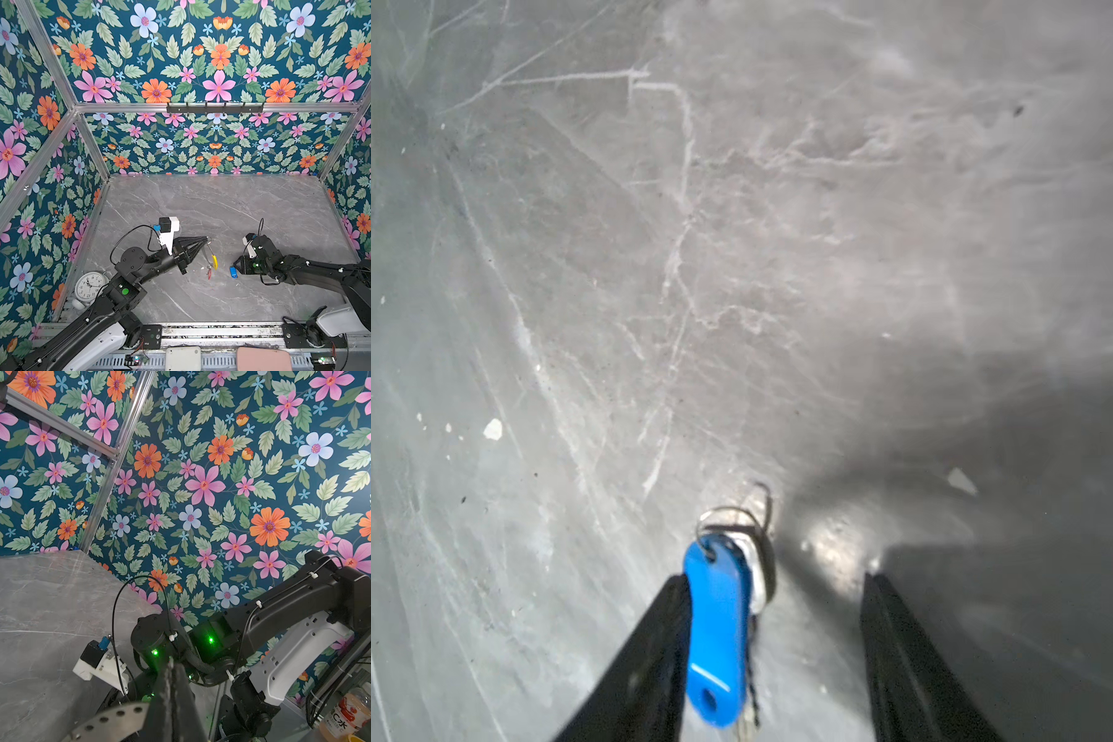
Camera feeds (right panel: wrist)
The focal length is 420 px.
How much should the claw move across and up or down to aim at the blue-tagged key near column 716, row 635 in m? Format: JSON Positive means right and down.

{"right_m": -0.015, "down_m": 0.027}

How far forward, along the gripper's axis, is the blue-tagged key near column 716, row 635 from the tips of the jaws in m? Format: JSON

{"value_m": 0.008}

